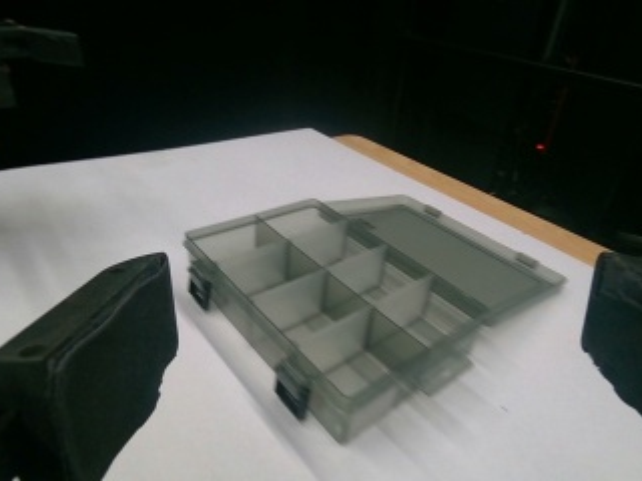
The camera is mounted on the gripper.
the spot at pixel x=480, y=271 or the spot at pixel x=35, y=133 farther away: spot at pixel x=35, y=133
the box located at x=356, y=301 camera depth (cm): 29.9
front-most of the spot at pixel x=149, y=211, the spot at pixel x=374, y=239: spot at pixel x=374, y=239
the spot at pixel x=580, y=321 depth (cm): 35.2
